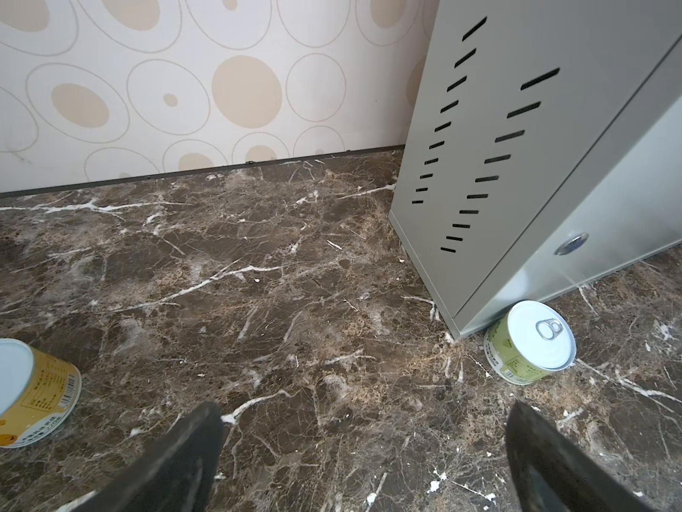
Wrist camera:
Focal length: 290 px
In the comparison between point [495, 439] and point [119, 100], the closer to the camera is point [495, 439].
In the comparison between point [520, 292] and point [253, 195], the closer to the camera is point [520, 292].
In the comparison between point [143, 449] and point [673, 254], the closer to the camera is point [143, 449].
Point [410, 104] sits 22.0 in from the camera.
distance from point [410, 104] to point [520, 292] is roughly 16.3 in
